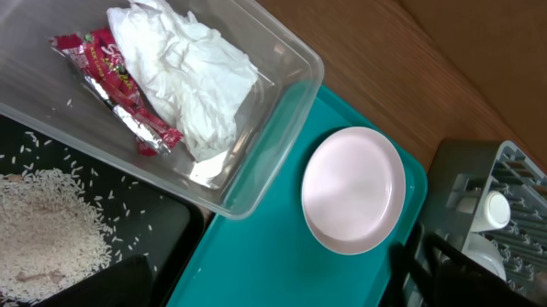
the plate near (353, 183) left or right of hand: Right.
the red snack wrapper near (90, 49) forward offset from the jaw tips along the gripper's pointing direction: 21.9 cm.
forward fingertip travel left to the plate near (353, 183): 32.2 cm.
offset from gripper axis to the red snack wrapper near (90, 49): 18.8 cm to the left, 4.9 cm up.
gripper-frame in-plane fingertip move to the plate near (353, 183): 8.9 cm to the right, 15.0 cm down.
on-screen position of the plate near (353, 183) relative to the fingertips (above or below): Above.
